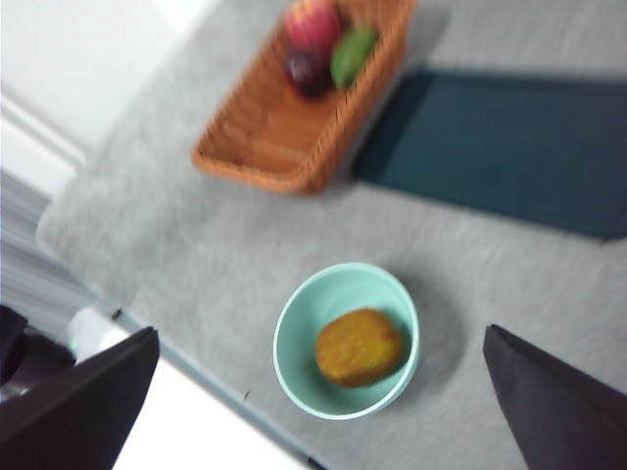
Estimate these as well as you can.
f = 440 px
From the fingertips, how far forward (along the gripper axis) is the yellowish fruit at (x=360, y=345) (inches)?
7.1 inches

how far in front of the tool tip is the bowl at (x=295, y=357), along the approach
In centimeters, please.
20.0 centimeters

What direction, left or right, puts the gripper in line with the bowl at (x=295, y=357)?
left

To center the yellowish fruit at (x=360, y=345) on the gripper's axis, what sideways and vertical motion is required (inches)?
1.1 inches to the right; 5.1 inches down

